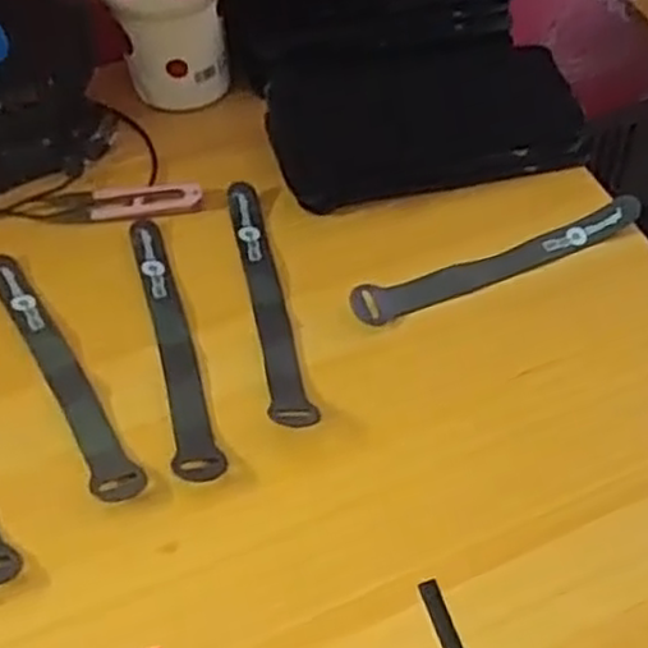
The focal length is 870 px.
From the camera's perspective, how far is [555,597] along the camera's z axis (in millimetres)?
404

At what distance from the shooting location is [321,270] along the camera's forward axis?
1.777 ft

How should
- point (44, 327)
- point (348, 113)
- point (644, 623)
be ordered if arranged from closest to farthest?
point (644, 623) < point (44, 327) < point (348, 113)

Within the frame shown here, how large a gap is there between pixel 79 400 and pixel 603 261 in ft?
1.033

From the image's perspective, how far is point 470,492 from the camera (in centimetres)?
43.8

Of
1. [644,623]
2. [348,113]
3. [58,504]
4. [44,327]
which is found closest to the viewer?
[644,623]

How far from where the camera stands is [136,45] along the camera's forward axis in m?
0.621

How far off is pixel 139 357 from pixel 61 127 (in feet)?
0.618

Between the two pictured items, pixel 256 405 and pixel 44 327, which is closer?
pixel 256 405

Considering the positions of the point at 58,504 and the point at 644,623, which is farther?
the point at 58,504

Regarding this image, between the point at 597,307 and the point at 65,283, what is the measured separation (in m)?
0.317

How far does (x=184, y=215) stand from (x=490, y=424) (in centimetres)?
24.6

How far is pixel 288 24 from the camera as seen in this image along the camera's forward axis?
62.5 cm

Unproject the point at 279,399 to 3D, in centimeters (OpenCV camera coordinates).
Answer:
(-2.3, 4.2, 48.1)

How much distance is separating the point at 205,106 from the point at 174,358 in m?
0.222

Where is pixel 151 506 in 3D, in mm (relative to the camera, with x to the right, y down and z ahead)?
(-85, 93, 451)

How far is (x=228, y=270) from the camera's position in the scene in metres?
0.549

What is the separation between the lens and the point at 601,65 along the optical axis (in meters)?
0.896

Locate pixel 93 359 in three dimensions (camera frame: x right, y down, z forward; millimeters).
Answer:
(-127, 22, 515)

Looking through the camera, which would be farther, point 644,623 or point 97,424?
point 97,424

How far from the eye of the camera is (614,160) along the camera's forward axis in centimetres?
106.7

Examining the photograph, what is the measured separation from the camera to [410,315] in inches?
20.03

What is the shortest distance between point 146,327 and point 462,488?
0.684ft
